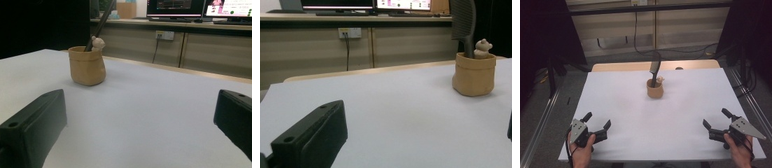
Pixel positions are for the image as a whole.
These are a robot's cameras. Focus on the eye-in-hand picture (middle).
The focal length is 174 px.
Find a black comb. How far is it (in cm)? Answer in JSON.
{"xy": [462, 21], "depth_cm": 36.3}
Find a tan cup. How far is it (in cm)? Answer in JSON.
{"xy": [474, 75], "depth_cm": 32.7}
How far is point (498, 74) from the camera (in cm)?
47.8
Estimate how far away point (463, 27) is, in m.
0.363
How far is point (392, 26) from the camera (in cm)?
149.7
